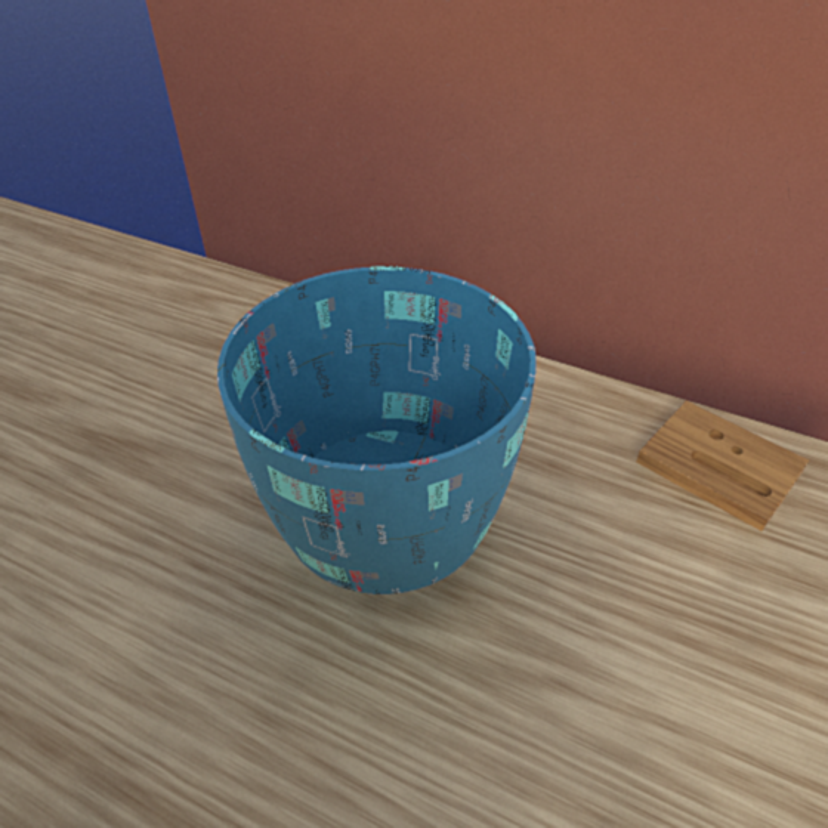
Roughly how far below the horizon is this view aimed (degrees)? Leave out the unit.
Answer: 44
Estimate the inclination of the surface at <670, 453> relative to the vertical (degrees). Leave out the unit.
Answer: 90
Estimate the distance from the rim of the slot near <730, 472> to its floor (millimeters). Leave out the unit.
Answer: 8
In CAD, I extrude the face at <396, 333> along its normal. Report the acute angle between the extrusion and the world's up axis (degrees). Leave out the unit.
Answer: 85
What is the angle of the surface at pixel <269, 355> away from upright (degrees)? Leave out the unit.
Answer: 4
